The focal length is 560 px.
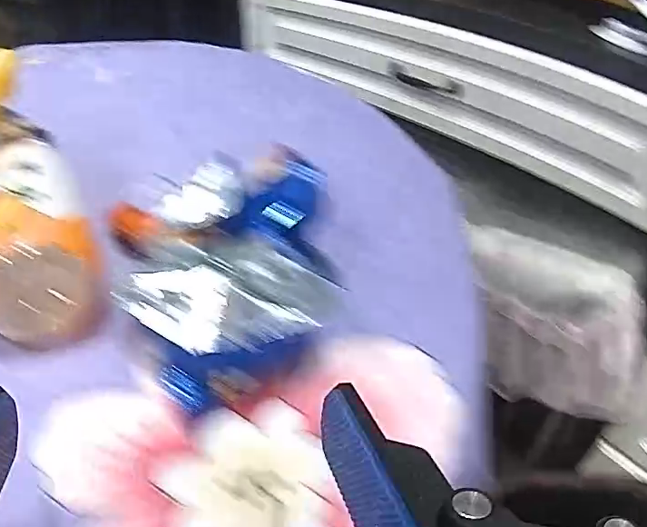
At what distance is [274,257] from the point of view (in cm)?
22.2

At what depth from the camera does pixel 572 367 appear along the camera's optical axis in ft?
2.251

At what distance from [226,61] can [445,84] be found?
12.51 inches

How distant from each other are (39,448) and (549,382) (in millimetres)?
695

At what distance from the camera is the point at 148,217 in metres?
0.276

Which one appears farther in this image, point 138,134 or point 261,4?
point 261,4

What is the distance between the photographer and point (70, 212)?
8.46 inches

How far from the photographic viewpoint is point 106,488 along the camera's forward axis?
17.5 cm

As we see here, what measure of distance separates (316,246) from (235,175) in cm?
6.3

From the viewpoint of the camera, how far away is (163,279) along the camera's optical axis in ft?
0.684

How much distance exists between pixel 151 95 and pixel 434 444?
37.9cm

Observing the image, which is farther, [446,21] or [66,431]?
[446,21]

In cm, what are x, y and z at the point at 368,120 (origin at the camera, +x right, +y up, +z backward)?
(3.8, 10.8, -42.1)

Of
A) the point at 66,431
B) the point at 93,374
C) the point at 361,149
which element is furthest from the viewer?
the point at 361,149

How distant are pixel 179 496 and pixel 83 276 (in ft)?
0.321

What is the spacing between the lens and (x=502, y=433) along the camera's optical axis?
3.239ft

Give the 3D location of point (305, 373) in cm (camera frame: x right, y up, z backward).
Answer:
(-0.6, -4.5, -22.5)

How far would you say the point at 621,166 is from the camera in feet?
1.904

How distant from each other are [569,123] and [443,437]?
1.718 feet

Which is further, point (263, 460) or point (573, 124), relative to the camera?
point (573, 124)

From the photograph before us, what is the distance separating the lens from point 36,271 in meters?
0.201

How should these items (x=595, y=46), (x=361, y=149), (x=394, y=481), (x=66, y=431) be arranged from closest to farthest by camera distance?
1. (x=394, y=481)
2. (x=66, y=431)
3. (x=361, y=149)
4. (x=595, y=46)

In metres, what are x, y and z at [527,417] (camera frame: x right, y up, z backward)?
(0.377, -0.266, -0.928)
